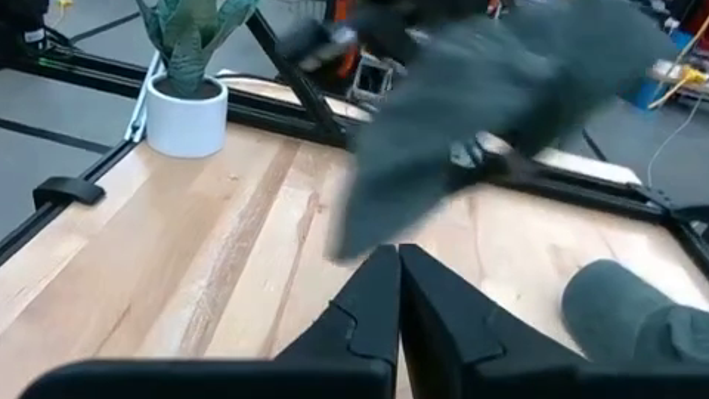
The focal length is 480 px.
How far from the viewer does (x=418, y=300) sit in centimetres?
8.3

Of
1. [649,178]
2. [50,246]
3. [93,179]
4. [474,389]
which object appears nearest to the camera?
[474,389]

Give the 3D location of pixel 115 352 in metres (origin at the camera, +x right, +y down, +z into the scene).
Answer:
(-0.175, 0.112, 0.349)

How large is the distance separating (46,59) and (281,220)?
0.454m

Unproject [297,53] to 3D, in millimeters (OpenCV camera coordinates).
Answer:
(-39, -99, 319)

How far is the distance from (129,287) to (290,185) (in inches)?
9.03

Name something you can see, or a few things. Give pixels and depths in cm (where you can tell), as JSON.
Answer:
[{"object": "potted plant", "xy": [188, 68], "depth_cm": 53.9}, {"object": "grey hat", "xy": [494, 105]}, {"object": "wooden table", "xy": [213, 253], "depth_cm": 45.4}]

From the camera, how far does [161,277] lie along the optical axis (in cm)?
41.6

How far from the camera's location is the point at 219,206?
51.5 cm

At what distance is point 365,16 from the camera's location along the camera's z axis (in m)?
0.305

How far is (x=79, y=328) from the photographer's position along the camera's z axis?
1.169 feet

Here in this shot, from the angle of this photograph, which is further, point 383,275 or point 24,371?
point 24,371

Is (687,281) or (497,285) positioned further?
(687,281)

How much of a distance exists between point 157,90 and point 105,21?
9.849 ft

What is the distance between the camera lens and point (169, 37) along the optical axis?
20.22 inches

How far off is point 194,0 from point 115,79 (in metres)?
0.271

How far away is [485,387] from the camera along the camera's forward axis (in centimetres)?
5.6

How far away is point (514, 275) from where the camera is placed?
0.526m
